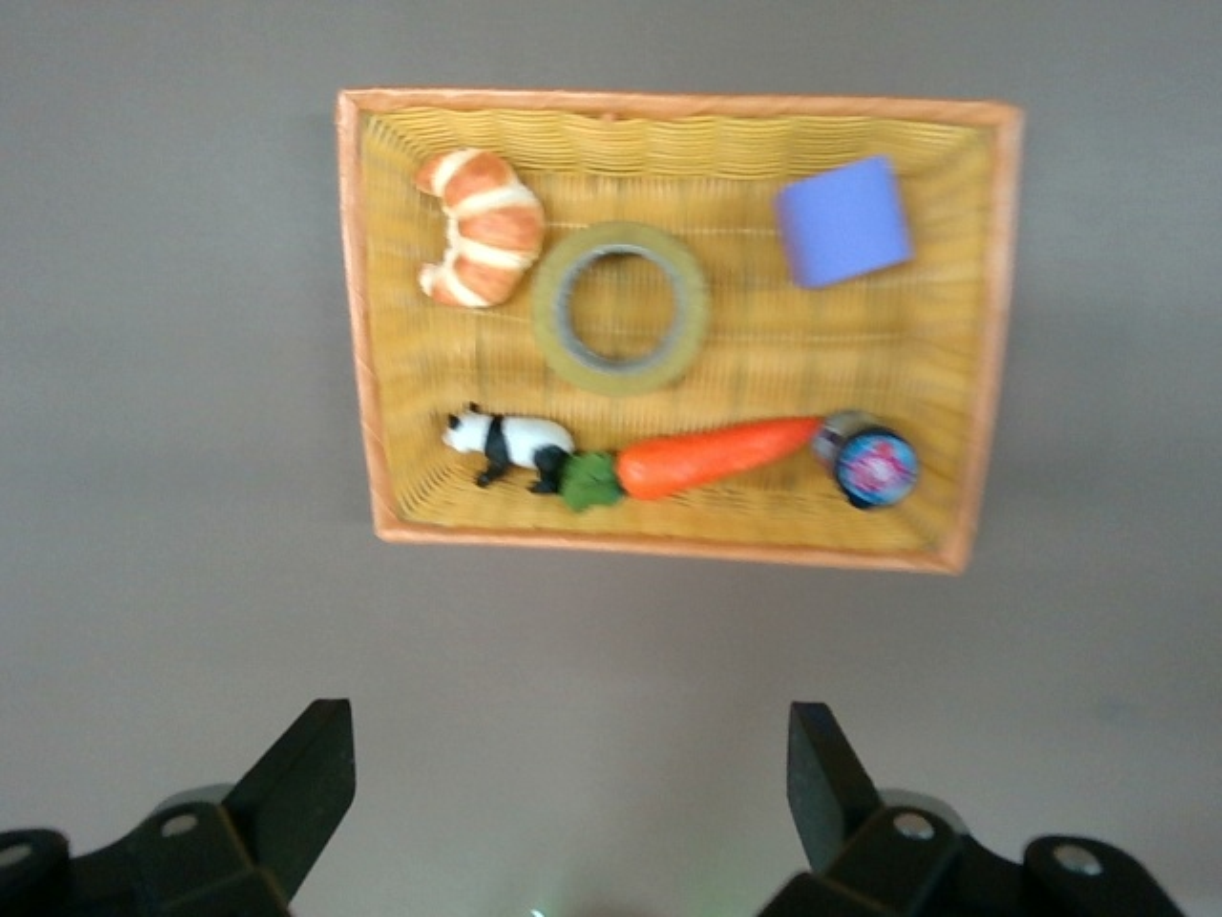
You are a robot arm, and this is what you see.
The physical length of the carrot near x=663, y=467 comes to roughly 0.134 metres.
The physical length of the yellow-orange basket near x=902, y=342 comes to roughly 0.404 metres.
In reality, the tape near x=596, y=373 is 0.111 metres wide.
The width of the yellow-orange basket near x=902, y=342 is 0.280 metres.
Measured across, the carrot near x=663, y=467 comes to 0.033 metres.
